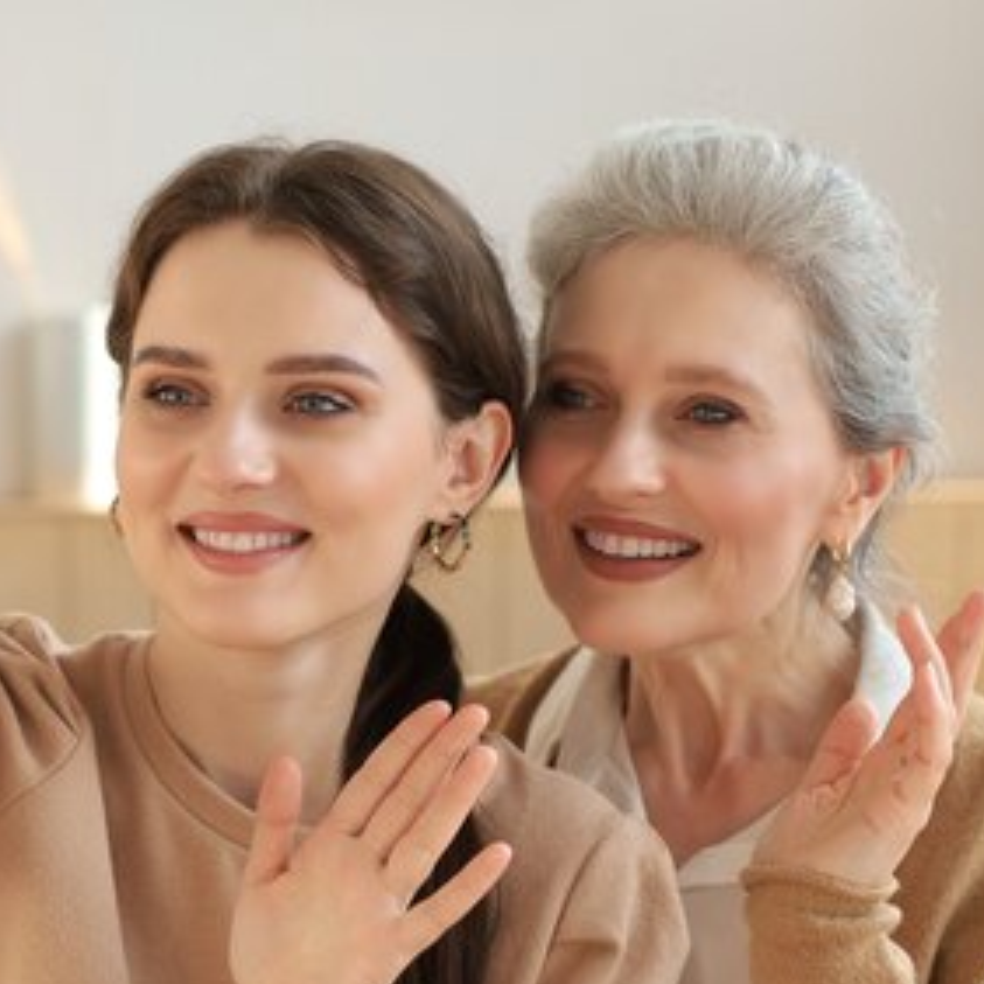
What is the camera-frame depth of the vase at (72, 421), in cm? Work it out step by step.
Edge pixels: (71, 310), (71, 508)
Real size across the view ~ 23.2 cm
Apparent size = 508 - 310 = 198 px
Focal length ~ 2880 px
Distance = focal length * real size / apparent size = 2880 * 23.2 / 198 = 337.5 cm
